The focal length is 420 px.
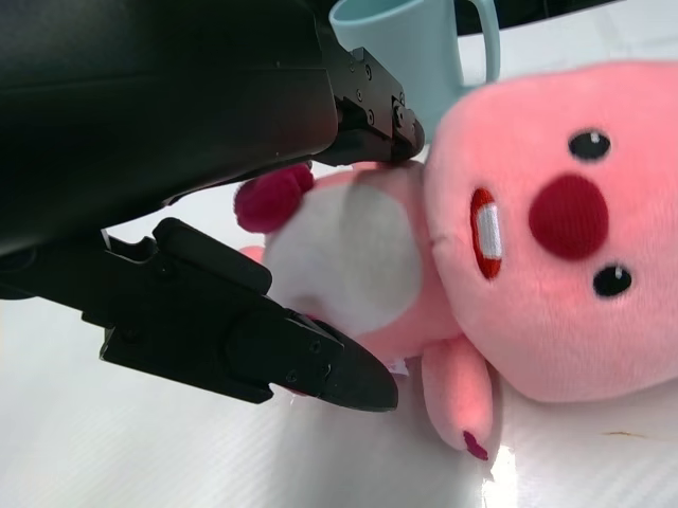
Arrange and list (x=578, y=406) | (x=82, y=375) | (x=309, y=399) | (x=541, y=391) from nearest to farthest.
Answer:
(x=541, y=391), (x=578, y=406), (x=309, y=399), (x=82, y=375)

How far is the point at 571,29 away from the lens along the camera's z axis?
1.126 ft

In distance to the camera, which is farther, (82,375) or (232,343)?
(82,375)

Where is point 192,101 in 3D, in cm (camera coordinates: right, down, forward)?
(-2.3, -2.3, 6.2)

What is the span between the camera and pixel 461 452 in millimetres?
166

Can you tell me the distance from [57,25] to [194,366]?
0.205ft

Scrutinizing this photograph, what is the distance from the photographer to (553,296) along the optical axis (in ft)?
0.366

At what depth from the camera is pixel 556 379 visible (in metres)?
0.120

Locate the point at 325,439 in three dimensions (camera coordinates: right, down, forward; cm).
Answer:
(-0.9, 8.4, 18.9)

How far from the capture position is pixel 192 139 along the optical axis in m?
0.064

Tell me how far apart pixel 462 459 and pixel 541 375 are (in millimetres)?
64

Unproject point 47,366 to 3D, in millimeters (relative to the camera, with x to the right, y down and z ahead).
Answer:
(-211, 80, 295)

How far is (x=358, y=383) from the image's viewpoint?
0.113m

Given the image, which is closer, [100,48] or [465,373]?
[100,48]

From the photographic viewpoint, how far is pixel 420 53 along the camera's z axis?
25.1 centimetres

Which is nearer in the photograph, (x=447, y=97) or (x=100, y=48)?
(x=100, y=48)

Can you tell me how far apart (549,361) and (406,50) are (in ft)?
0.660

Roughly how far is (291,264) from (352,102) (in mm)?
57

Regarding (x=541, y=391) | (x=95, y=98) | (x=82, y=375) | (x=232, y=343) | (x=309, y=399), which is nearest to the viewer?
(x=95, y=98)

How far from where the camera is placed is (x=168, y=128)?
6.1cm

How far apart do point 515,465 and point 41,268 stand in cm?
16.4

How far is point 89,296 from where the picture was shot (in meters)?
0.073

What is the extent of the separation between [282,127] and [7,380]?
0.340 meters
